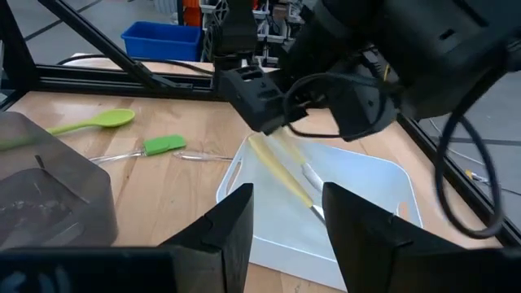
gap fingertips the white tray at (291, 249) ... 15 centimeters
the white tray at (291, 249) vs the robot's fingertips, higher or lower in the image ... lower
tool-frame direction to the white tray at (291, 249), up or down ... down
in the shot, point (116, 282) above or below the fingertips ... below
